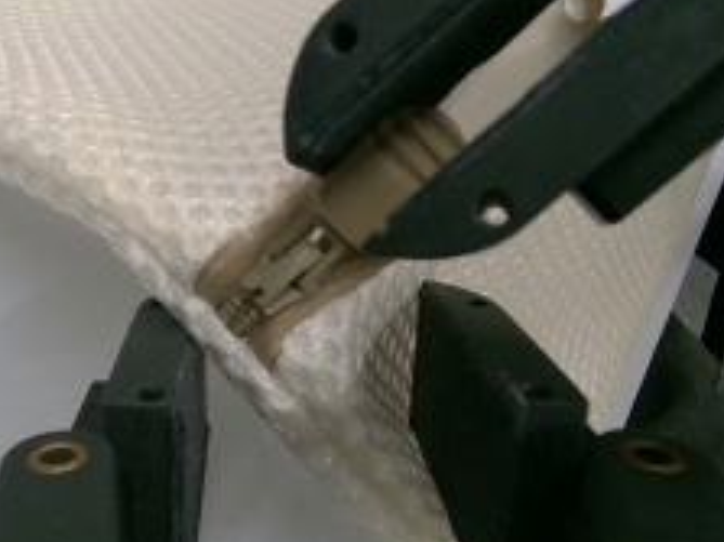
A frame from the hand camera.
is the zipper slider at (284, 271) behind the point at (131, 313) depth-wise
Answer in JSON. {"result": false}
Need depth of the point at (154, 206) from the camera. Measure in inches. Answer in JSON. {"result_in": 3.1}
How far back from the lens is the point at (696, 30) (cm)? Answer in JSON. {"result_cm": 6.0}
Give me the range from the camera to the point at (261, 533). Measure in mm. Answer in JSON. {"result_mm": 117}
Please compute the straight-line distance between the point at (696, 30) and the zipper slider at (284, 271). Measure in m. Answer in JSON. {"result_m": 0.042}
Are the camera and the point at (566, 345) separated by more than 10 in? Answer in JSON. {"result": false}
